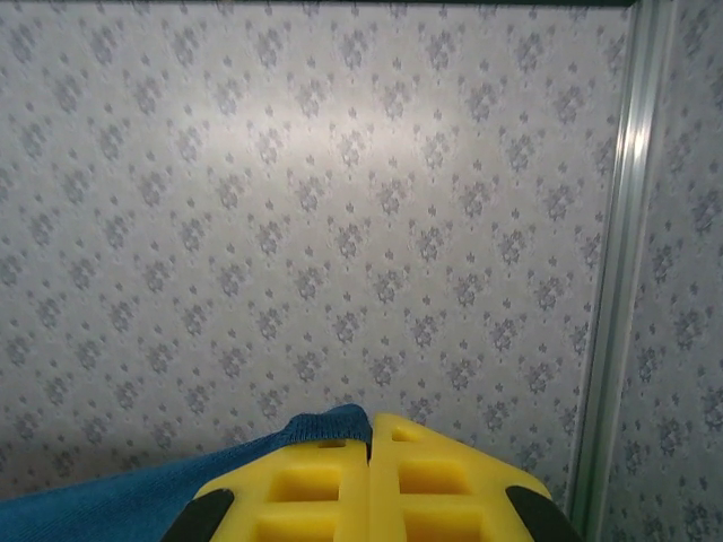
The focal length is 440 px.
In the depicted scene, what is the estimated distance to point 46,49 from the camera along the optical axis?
0.61m

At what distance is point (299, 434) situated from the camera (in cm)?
8.2

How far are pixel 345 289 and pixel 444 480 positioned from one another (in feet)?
1.89

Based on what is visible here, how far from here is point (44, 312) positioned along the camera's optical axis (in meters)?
0.68

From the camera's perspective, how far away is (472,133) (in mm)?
600

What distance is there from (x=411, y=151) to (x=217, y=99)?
28.0cm

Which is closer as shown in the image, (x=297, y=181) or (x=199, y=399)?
(x=297, y=181)

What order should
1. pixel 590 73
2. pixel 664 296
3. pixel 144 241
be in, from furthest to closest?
pixel 144 241
pixel 590 73
pixel 664 296

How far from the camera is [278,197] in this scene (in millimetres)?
630

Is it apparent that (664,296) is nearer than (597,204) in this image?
Yes

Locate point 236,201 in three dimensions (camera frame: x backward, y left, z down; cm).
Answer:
(-63.4, 18.2, -10.1)

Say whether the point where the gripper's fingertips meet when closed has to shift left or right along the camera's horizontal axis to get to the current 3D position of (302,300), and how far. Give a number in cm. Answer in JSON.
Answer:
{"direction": "left", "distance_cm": 9.1}

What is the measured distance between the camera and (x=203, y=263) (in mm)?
652

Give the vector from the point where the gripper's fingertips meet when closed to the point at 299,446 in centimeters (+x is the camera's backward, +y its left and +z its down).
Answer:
(1.6, 1.2, -0.5)

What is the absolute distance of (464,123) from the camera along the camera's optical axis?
59.8 centimetres

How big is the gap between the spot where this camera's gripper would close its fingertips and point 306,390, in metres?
0.61

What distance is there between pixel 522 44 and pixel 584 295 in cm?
35.5

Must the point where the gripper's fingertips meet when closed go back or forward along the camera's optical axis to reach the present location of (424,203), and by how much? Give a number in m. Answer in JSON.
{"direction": "forward", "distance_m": 0.527}

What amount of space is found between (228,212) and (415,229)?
269 millimetres

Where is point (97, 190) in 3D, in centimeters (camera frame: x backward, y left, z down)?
(-64.1, 38.9, -11.9)

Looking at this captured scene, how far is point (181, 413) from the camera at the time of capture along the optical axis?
0.70 metres

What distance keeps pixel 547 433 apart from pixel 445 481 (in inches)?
27.07

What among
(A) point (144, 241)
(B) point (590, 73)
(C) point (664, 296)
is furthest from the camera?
(A) point (144, 241)

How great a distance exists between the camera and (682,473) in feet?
1.58

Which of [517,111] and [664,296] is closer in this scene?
[664,296]

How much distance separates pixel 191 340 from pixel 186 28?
44.4cm

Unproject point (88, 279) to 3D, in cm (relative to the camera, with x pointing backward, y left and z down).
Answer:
(-66.6, 41.7, 1.2)
